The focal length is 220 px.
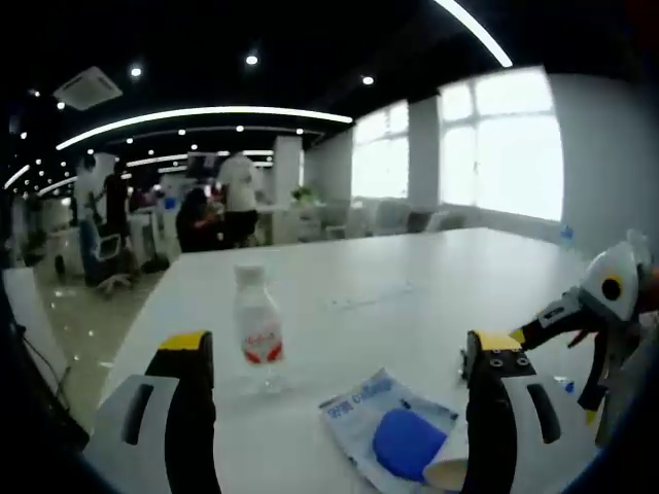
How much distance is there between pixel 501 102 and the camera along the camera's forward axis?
159.5cm

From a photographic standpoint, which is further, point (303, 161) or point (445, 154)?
point (303, 161)

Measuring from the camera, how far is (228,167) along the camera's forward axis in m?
2.182

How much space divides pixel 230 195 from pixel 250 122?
2956mm

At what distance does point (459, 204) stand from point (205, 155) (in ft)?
11.329

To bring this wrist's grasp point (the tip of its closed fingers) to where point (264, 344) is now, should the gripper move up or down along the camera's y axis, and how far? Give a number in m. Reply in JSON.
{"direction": "down", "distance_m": 0.057}

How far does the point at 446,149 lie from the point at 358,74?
1816mm

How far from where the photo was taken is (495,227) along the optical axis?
79.22 inches

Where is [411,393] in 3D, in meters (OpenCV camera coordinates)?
(0.092, 0.193, 0.216)

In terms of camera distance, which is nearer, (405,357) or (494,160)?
(405,357)

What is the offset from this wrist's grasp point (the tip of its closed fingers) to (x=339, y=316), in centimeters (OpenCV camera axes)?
(0.5, 10.1, 29.7)

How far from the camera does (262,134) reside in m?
4.811

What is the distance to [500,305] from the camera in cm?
41.7

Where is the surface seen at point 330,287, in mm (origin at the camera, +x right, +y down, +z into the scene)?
(-21, 121, 558)

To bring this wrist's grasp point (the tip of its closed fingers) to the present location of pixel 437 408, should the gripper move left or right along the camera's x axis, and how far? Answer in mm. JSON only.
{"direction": "right", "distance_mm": 123}

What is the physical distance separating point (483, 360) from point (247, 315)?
0.200 meters

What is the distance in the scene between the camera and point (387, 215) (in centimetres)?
255.2

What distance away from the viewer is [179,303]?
405 mm

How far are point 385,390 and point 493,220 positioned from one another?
2525 mm

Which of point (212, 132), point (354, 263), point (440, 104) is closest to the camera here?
point (354, 263)

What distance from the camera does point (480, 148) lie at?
205.1 centimetres

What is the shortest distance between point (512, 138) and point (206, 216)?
348.9 cm

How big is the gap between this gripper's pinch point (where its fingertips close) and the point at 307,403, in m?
0.175

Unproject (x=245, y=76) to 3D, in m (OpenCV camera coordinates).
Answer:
(-1.410, -2.501, 2.405)

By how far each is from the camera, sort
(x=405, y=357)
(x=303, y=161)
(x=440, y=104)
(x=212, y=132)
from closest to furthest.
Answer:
(x=405, y=357), (x=440, y=104), (x=212, y=132), (x=303, y=161)

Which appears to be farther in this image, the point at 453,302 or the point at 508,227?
the point at 508,227

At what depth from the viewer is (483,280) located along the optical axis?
22.64 inches
